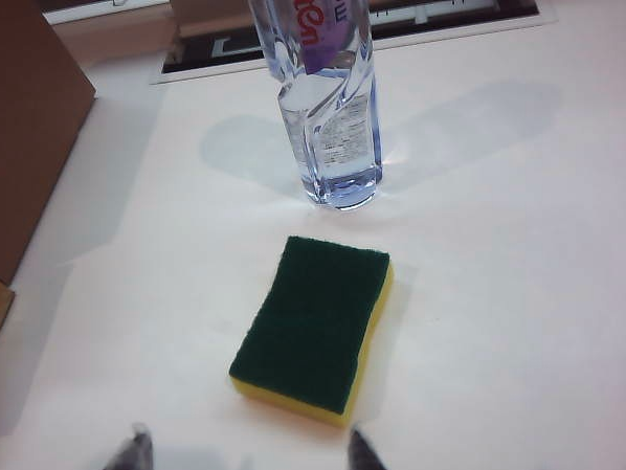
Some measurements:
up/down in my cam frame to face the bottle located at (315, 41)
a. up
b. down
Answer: a.
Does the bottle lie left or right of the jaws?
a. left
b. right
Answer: b.
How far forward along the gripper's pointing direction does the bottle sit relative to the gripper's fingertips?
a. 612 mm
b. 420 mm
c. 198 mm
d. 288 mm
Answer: c.
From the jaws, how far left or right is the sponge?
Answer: 7 mm right.
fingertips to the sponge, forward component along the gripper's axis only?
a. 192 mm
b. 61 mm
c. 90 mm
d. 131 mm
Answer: d.
